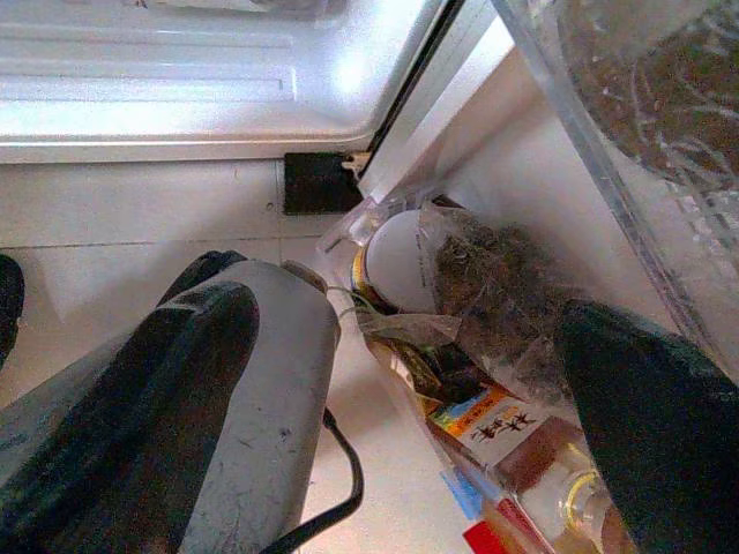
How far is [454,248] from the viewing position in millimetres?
436

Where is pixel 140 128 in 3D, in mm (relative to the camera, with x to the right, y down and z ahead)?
(-239, -149, 484)

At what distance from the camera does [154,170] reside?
1.758 ft

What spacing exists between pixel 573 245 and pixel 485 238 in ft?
0.256

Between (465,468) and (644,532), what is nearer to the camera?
(644,532)

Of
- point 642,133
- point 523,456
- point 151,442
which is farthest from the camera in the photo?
point 523,456

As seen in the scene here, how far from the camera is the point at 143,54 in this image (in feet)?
1.551

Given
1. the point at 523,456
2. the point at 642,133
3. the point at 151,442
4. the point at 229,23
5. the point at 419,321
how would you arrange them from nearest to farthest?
1. the point at 151,442
2. the point at 642,133
3. the point at 523,456
4. the point at 419,321
5. the point at 229,23

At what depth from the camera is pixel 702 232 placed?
112 mm

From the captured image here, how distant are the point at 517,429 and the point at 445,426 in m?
0.060

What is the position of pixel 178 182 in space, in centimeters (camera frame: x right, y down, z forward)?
(-22.2, -10.3, 54.2)

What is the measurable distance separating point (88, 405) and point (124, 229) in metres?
0.535

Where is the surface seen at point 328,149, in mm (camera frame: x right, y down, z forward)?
(-49, -145, 554)

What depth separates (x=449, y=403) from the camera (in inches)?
15.81

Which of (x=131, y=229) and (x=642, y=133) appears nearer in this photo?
(x=642, y=133)

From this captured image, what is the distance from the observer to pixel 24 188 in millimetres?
506

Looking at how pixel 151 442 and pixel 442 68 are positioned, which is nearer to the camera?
pixel 151 442

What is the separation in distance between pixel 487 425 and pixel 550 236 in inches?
6.55

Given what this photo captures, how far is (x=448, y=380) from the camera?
40.7 cm

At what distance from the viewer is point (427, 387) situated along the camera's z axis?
15.74 inches

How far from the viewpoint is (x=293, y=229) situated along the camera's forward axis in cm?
56.8

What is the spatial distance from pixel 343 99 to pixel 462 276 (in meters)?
0.247

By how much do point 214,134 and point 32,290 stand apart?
0.262 metres
